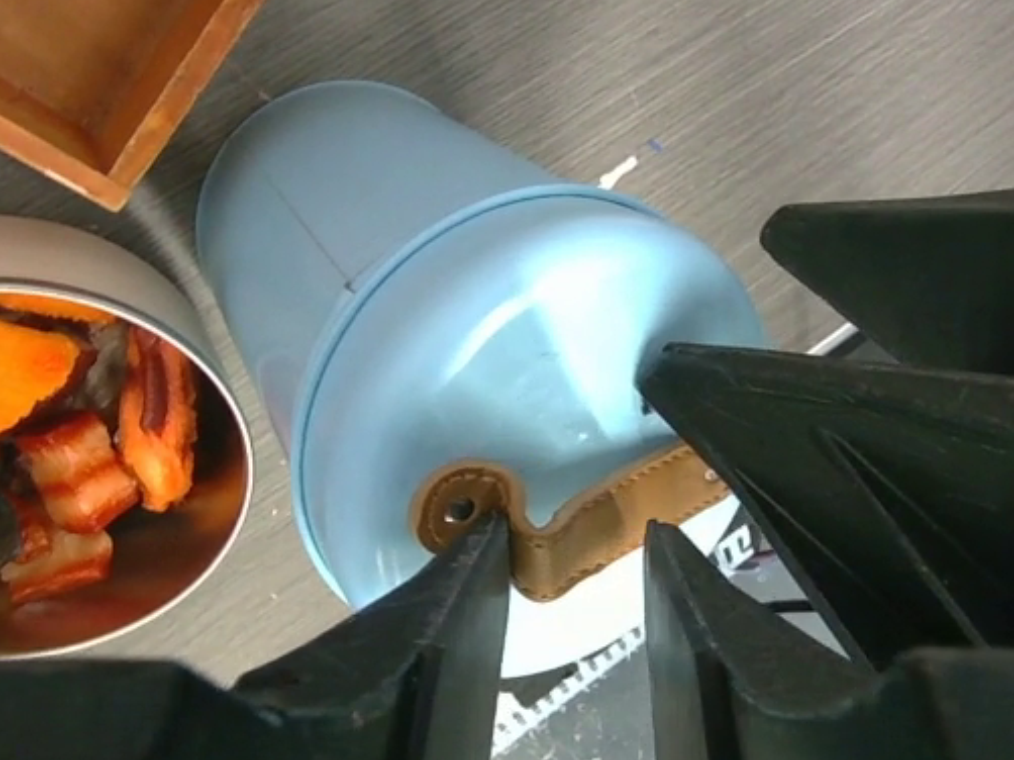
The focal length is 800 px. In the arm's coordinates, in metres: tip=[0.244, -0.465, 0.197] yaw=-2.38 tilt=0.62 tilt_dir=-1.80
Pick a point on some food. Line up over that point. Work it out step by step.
Food: at (75, 457)
Going straight down, the gripper lands at: (570, 529)
Error right in the picture ~ -0.086 m
Error up in the picture ~ -0.032 m (as if seen from straight overhead; perspective puts the point's pixel above the landing spot)
Picture right, in the arm's axes = (cos(yaw), sin(yaw)) = (cos(-2.38), sin(-2.38)) = (-0.724, -0.690)
Picture up, in the arm's axes = (-sin(yaw), cos(yaw)) = (0.690, -0.724)
Move = error right * picture right + error up * picture up = -0.086 * (-0.724, -0.690) + (-0.032) * (0.690, -0.724) = (0.040, 0.083) m
New position = tip + move = (0.244, -0.465) + (0.040, 0.083) = (0.284, -0.382) m
Length of the move = sqrt(0.040**2 + 0.083**2) = 0.092 m
Already lined up (within 0.02 m)? 0.092 >= 0.02, so no
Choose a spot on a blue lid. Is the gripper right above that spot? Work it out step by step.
Blue lid: at (520, 336)
Going straight down, the gripper lands at: (570, 529)
Error right in the picture ~ -0.002 m
Error up in the picture ~ 0.035 m
Picture right, in the arm's axes = (cos(yaw), sin(yaw)) = (cos(-2.38), sin(-2.38)) = (-0.724, -0.690)
Picture up, in the arm's axes = (-sin(yaw), cos(yaw)) = (0.690, -0.724)
Move = error right * picture right + error up * picture up = -0.002 * (-0.724, -0.690) + 0.035 * (0.690, -0.724) = (0.026, -0.024) m
New position = tip + move = (0.244, -0.465) + (0.026, -0.024) = (0.270, -0.489) m
Length of the move = sqrt(0.026**2 + (-0.024)**2) = 0.035 m
Lined up (within 0.02 m)? 0.035 >= 0.02, so no
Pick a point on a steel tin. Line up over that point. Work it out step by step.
Steel tin: at (194, 508)
Going straight down, the gripper lands at: (570, 529)
Error right in the picture ~ -0.059 m
Error up in the picture ~ -0.065 m (as if seen from straight overhead; perspective puts the point's pixel above the landing spot)
Picture right, in the arm's axes = (cos(yaw), sin(yaw)) = (cos(-2.38), sin(-2.38)) = (-0.724, -0.690)
Picture up, in the arm's axes = (-sin(yaw), cos(yaw)) = (0.690, -0.724)
Move = error right * picture right + error up * picture up = -0.059 * (-0.724, -0.690) + (-0.065) * (0.690, -0.724) = (-0.002, 0.088) m
New position = tip + move = (0.244, -0.465) + (-0.002, 0.088) = (0.242, -0.377) m
Length of the move = sqrt((-0.002)**2 + 0.088**2) = 0.088 m
Already lined up (within 0.02 m)? 0.088 >= 0.02, so no
